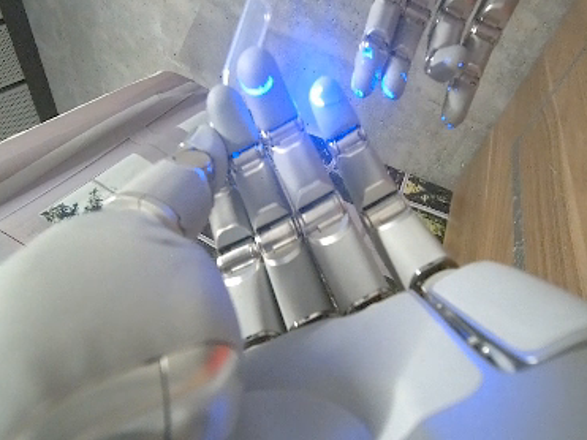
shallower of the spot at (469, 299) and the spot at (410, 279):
spot at (469, 299)
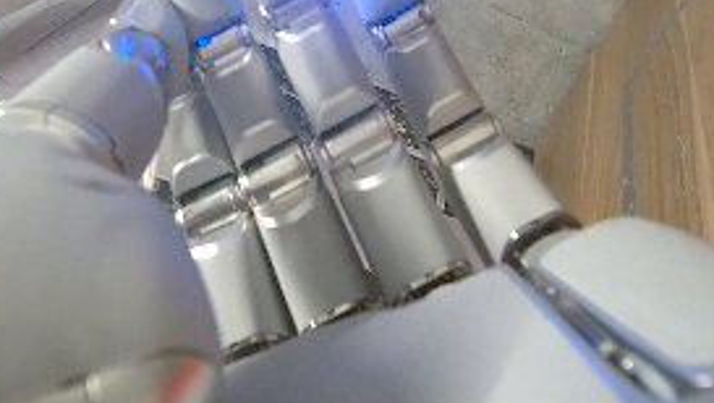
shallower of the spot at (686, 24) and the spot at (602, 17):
spot at (686, 24)
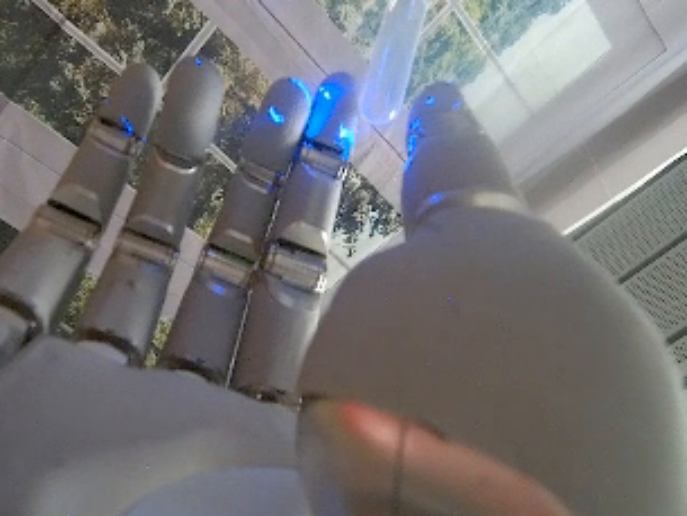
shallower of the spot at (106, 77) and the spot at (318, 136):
spot at (318, 136)
